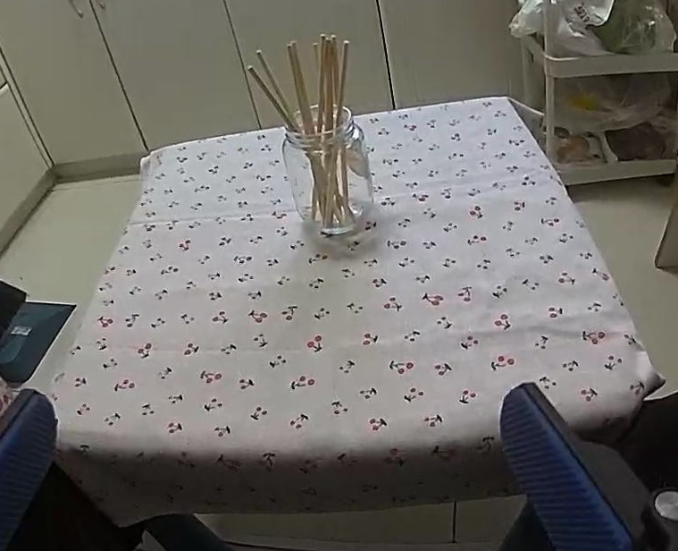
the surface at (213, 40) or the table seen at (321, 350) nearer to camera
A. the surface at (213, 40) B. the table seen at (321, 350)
B. the table seen at (321, 350)

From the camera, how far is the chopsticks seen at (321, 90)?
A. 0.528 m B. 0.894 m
A. 0.528 m

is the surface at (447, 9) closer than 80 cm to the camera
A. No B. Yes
A. No

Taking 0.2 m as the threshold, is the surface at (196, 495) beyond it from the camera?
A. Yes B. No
A. Yes

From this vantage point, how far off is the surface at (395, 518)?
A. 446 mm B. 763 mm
B. 763 mm

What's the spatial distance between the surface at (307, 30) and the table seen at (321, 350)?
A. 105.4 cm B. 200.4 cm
A. 105.4 cm

